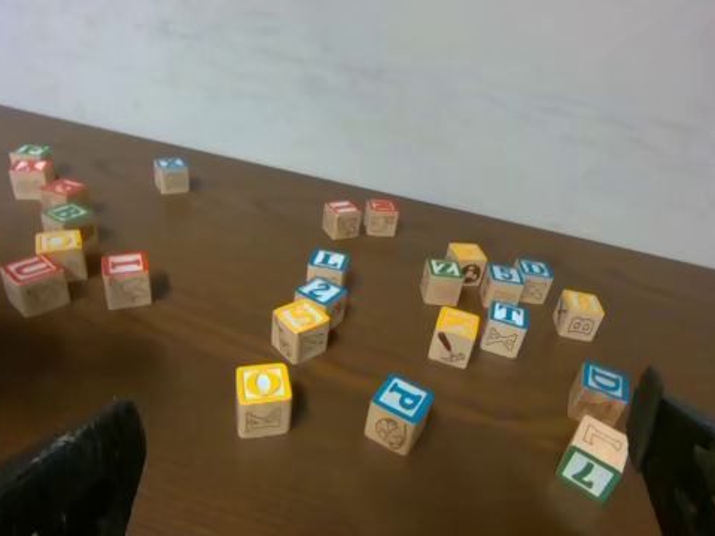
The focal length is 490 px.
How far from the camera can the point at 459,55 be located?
52.7 centimetres

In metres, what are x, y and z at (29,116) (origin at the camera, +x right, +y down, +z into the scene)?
(-0.453, -0.209, 0.686)

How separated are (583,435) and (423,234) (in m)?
0.301

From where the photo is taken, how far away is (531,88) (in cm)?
52.5

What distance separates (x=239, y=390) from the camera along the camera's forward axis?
27.5 cm

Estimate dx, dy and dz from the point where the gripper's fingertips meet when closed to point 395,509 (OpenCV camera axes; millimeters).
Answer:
(16, 96, 164)

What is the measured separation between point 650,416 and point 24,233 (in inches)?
19.63

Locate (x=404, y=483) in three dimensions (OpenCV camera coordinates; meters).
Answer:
(0.027, 0.122, 0.273)

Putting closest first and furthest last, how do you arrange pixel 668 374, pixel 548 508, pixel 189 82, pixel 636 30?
pixel 548 508 < pixel 668 374 < pixel 636 30 < pixel 189 82

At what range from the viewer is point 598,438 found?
0.915ft

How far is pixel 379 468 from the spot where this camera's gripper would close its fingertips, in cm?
20.2

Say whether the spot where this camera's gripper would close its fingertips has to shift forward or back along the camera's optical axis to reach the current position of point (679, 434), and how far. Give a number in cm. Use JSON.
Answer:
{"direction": "back", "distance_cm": 2.0}

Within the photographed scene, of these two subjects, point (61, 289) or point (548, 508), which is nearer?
point (548, 508)

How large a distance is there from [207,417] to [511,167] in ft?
1.460

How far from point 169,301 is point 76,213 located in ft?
0.404

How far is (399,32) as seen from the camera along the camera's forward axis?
531 millimetres

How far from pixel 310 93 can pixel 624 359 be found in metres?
0.449

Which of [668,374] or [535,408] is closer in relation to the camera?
[535,408]

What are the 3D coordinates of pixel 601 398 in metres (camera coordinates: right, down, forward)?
(0.162, 0.086, 0.311)

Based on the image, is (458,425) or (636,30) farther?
(636,30)

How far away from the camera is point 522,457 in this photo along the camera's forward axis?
298 mm

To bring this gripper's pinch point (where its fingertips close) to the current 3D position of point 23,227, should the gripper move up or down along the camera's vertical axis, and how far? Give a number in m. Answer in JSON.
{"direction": "up", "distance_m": 0.071}

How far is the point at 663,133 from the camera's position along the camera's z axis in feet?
1.682

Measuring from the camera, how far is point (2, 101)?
706mm

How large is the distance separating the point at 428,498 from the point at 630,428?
7.88 inches

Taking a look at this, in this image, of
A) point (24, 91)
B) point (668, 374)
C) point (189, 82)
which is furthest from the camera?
point (24, 91)

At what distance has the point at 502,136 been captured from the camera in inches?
21.95
